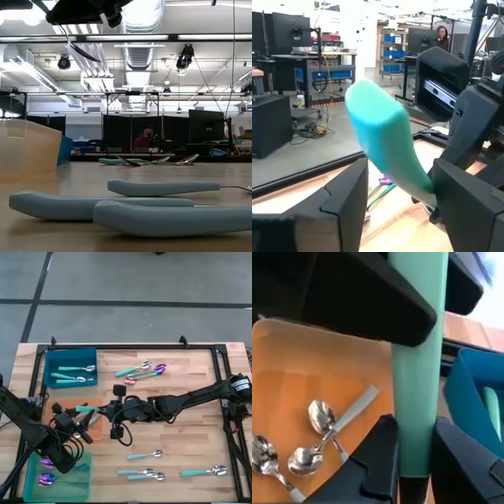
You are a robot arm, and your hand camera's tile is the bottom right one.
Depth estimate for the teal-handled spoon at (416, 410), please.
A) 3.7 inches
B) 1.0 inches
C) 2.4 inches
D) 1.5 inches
A
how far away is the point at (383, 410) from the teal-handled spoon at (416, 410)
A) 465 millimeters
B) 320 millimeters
B
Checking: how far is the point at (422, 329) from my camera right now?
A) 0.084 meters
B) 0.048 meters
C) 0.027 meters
A
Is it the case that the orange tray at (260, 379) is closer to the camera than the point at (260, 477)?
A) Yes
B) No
B
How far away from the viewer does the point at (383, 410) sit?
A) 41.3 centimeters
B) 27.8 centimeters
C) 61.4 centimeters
A
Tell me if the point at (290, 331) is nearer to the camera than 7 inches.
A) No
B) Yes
A
